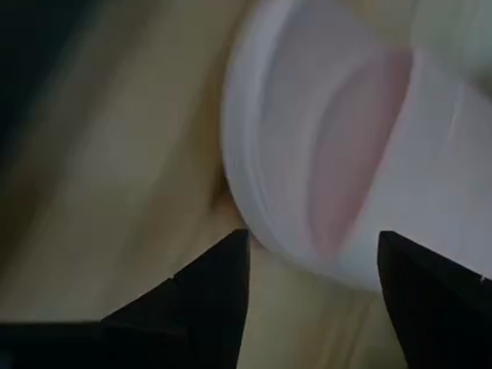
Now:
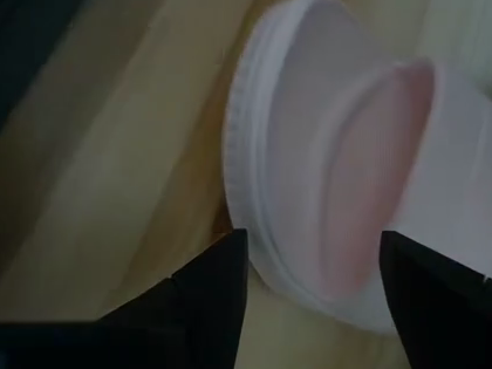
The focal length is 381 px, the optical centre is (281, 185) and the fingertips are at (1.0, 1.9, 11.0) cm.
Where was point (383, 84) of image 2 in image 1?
[368, 71]
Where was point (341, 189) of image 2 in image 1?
[327, 160]
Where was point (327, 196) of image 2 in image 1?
[314, 165]
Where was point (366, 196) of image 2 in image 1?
[349, 167]
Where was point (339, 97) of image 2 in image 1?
[326, 80]
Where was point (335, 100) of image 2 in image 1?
[323, 82]
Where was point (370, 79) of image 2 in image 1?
[356, 66]
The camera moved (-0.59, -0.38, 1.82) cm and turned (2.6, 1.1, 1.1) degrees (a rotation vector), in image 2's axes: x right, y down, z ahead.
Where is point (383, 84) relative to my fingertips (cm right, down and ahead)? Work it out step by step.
Same point in image 1: (368, 71)
Lens distortion: small
With the camera's turn undone = (368, 71) rotated by (-2.6, -1.1, -1.1) degrees = (357, 88)
Shift in x = 357 − 383 = -26 px
Pixels from centre = 357 − 281 = 76 px
Depth = (focal length × move right − pixels from centre × move ahead) ÷ shift = (381 × (-0.59) − 76 × 1.82) ÷ (-26) = (-224.79 − 138.32) ÷ (-26) = -363.11 ÷ (-26) = 14.0 cm
Right of the camera = (x − centre x) × depth ÷ focal length = (383 − 281) × 14.0 ÷ 381 = 3.7 cm
Down from the camera = (y − centre y) × depth ÷ focal length = (84 − 185) × 14.0 ÷ 381 = -3.7 cm
Offset = (right, down, depth) − fingertips = (3.7, -3.7, 14.0) − (1.0, 1.9, 11.0) = (2.7, -5.6, 3.0) cm
Would closing now pinch that exact spot? no
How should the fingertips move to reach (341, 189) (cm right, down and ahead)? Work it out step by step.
Same point in image 1: (327, 160)
Lens distortion: small
With the camera's turn undone = (327, 160) rotated by (-2.6, -1.1, -1.1) degrees = (319, 177)
Shift in x = 319 − 341 = -22 px
Pixels from centre = 319 − 281 = 38 px
Depth = (focal length × move right − pixels from centre × move ahead) ÷ shift = (381 × (-0.59) − 38 × 1.82) ÷ (-22) = (-224.79 − 69.16) ÷ (-22) = -293.95 ÷ (-22) = 13.4 cm
Right of the camera = (x − centre x) × depth ÷ focal length = (341 − 281) × 13.4 ÷ 381 = 2.1 cm
Down from the camera = (y − centre y) × depth ÷ focal length = (189 − 185) × 13.4 ÷ 381 = 0.1 cm
Offset = (right, down, depth) − fingertips = (2.1, 0.1, 13.4) − (1.0, 1.9, 11.0) = (1.1, -1.8, 2.4) cm
Would closing now pinch that exact spot? no
